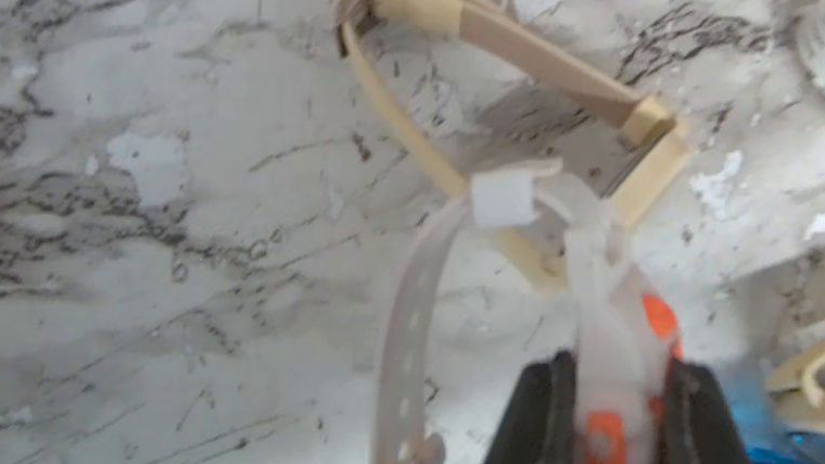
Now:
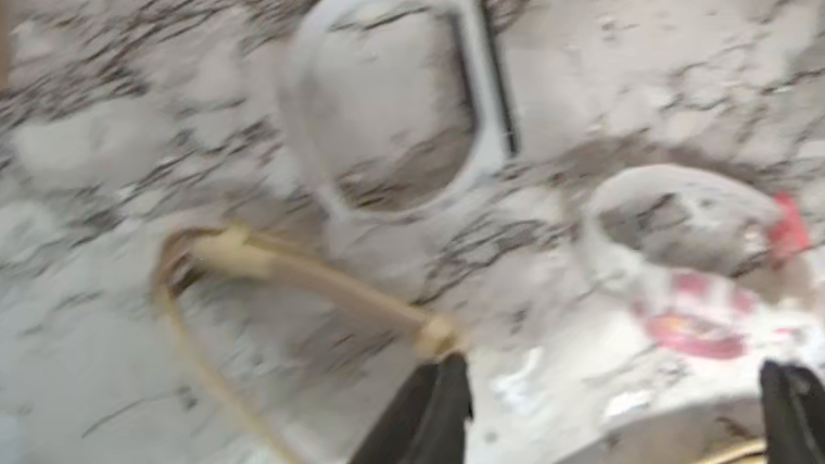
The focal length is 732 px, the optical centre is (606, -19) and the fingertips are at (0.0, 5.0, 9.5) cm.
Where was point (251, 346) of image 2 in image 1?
[432, 103]
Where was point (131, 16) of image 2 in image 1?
out of view
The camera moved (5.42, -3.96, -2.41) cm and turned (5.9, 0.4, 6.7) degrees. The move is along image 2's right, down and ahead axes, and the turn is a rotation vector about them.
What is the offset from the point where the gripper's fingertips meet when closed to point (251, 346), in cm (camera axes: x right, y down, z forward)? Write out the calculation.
In image 1: (432, 103)
Lens distortion: small
Corrected for the turn = (432, 103) rotated by (-5.9, -0.4, -6.7) degrees = (443, 203)
Parallax in x = 443 - 251 = 192 px
Pixels from centre = 443 - 606 = -163 px
Depth = (focal length × move right - pixels from centre × move ahead) / parallax = (732 × 5.42 - (-163) × (-2.41)) / 192 = (3967.44 - 392.83) / 192 = 3574.61 / 192 = 18.6 cm
Right of the camera ≈ -9.1 cm
Down from the camera ≈ 8.7 cm
From the fingertips = (right, down, depth) - fingertips = (-9.1, 8.7, 18.6) - (0.0, 5.0, 9.5) = (-9.1, 3.7, 9.1) cm
Between the fingers? no
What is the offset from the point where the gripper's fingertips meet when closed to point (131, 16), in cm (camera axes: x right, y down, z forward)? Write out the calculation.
In image 1: out of view, so can't triangulate
Depth by eye ≈ 21.1 cm
Right of the camera = (x - centre x) × depth / focal length = (131 - 606) × 21.1 / 732 = -13.7 cm
Down from the camera = (y - centre y) × depth / focal length = (16 - (-19)) × 21.1 / 732 = 1.0 cm
From the fingertips = (right, down, depth) - fingertips = (-13.7, 1.0, 21.1) - (0.0, 5.0, 9.5) = (-13.7, -4.0, 11.6) cm
Between the fingers? no
